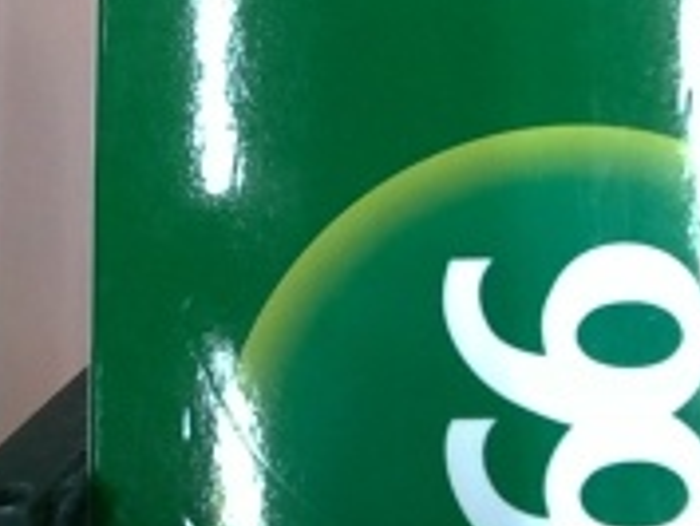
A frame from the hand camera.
what depth is point 543,227 at

0.065 m

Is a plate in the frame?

no

camera to point 346,397 distance pls

0.066 m

